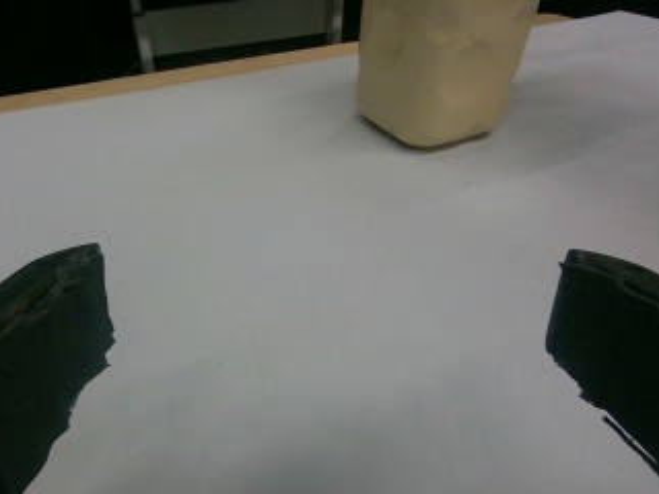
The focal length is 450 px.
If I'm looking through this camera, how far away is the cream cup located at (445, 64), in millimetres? It's roughly 259 millimetres from the lens.
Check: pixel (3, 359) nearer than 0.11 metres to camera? Yep
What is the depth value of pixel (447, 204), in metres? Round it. I'd say 0.26 metres.
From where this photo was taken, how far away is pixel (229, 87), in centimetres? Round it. Approximately 38 centimetres.
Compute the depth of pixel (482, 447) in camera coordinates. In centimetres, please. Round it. Estimated at 15 centimetres.
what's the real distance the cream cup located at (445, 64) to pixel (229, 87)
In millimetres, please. Just about 194 millimetres.
